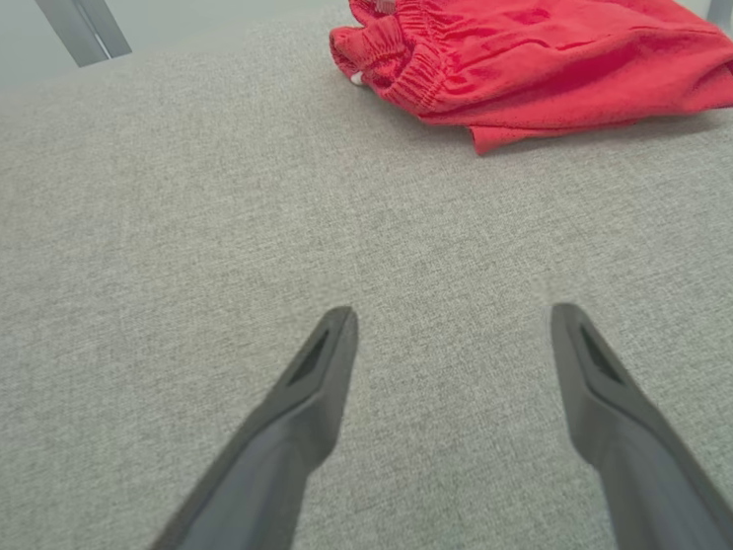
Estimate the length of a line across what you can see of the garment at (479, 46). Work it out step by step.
Physical span ≈ 19.7 cm
Endpoints: (336, 64), (700, 19)
Span in pixels = √((700 − 336)² + (64 − 19)²) = 367 px
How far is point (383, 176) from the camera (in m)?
0.227
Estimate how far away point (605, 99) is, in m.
0.223
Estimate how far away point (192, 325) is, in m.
0.185
